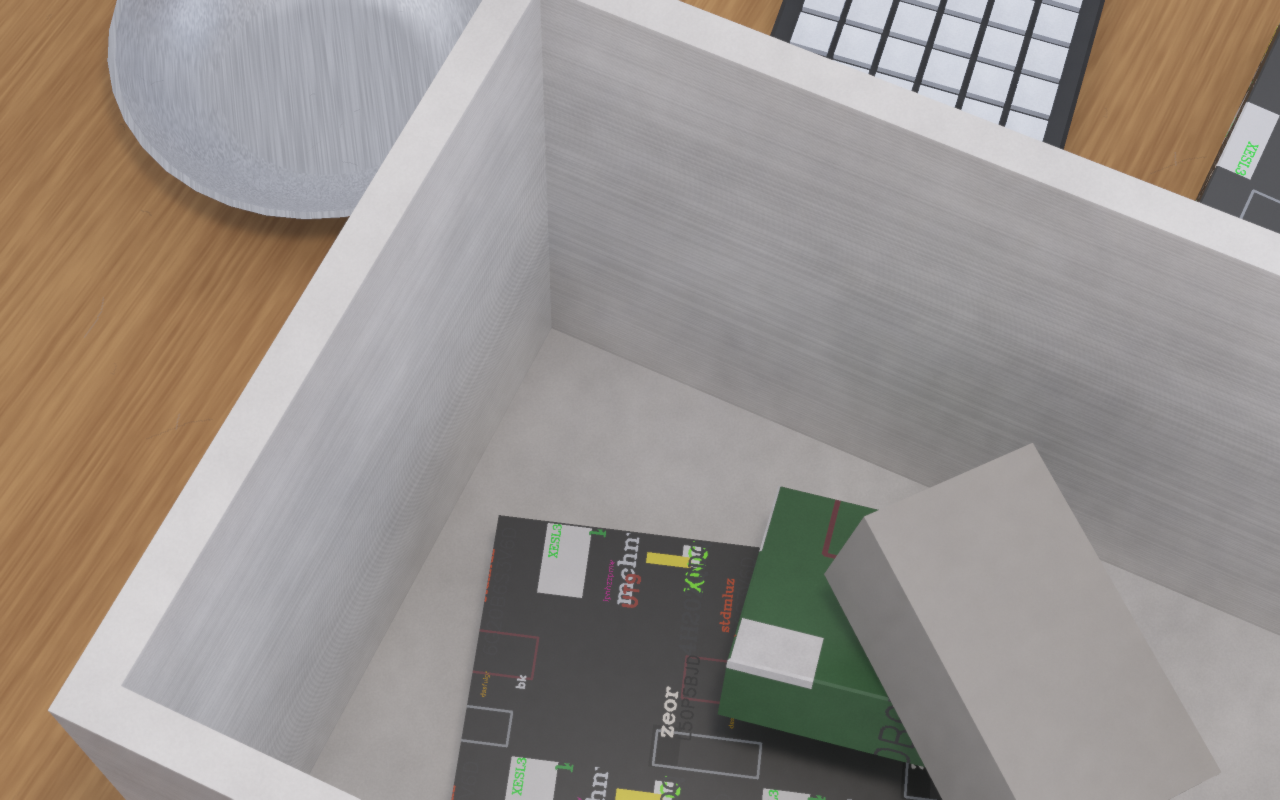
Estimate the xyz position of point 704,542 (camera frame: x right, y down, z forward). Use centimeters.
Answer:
(2.3, 5.1, 70.0)

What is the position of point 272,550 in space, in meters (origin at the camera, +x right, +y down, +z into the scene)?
(-0.103, 0.042, 0.548)

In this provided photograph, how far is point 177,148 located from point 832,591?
0.325 metres

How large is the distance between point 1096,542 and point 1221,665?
6.3 cm

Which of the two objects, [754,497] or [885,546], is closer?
[885,546]

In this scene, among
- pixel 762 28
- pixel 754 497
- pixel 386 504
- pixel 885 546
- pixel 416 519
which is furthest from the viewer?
pixel 762 28

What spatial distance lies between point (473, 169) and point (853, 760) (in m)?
0.243

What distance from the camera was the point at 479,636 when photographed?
2.241 feet

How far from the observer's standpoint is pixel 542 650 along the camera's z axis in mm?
681

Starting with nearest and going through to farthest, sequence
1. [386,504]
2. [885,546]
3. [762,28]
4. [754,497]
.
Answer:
[885,546] → [386,504] → [754,497] → [762,28]

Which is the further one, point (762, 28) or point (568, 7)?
point (762, 28)

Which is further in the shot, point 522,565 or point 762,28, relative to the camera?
point 762,28

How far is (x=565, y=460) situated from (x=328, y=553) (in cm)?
15.9

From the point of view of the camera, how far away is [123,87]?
0.776 m

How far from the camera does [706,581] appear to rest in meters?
0.694

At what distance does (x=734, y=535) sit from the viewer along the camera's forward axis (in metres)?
0.732

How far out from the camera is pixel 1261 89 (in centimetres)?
76.5

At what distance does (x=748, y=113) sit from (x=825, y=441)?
0.651ft

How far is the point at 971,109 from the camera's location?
0.800m

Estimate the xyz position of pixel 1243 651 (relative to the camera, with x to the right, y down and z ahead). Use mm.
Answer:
(222, 92, 717)

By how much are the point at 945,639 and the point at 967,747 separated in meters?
0.033

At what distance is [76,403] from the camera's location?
2.466 ft

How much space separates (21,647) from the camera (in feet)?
2.327
